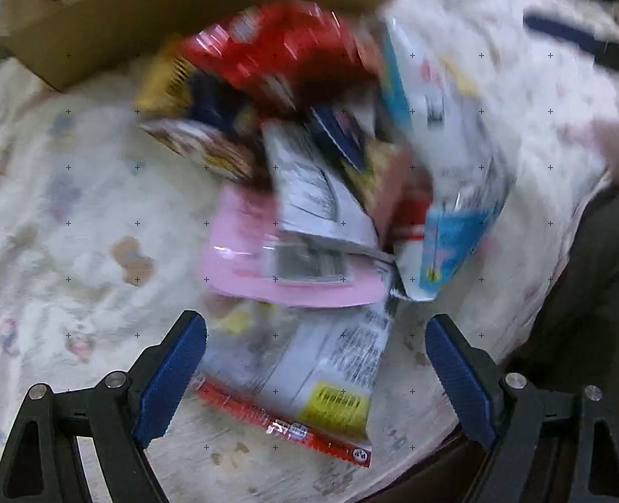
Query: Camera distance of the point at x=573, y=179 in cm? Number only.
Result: 20.7
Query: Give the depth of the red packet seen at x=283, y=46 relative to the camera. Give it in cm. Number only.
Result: 10.9
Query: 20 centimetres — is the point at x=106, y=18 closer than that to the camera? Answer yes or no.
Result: Yes
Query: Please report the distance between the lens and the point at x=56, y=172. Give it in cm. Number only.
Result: 12.9
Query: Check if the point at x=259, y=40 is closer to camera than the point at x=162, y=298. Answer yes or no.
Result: Yes
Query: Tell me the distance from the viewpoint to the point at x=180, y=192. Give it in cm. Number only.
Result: 15.1
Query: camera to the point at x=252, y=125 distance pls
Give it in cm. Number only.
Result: 13.8
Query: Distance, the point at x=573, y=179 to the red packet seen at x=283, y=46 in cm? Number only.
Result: 28.1
